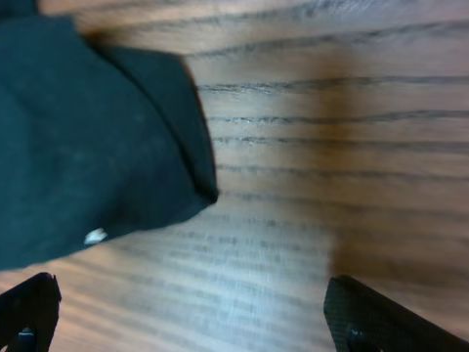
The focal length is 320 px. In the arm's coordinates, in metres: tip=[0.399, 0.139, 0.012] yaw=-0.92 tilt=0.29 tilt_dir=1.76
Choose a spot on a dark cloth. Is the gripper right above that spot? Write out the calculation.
Dark cloth: pixel (45, 138)
Spot straight below the gripper: (206, 255)
Offset right in the picture: about -0.060 m
Offset up in the picture: about 0.039 m
Picture right, in the arm's axes = (cos(yaw), sin(yaw)) = (cos(-0.92), sin(-0.92)) = (0.606, -0.796)
Picture up, in the arm's axes = (-sin(yaw), cos(yaw)) = (0.796, 0.606)
Move = offset right * picture right + offset up * picture up = -0.060 * (0.606, -0.796) + 0.039 * (0.796, 0.606) = (-0.005, 0.071) m
Target = tip + move = (0.399, 0.139) + (-0.005, 0.071) = (0.394, 0.210) m
Distance to move = sqrt((-0.005)^2 + 0.071^2) = 0.071 m
Lined up (within 0.02 m)? 0.071 >= 0.02, so no
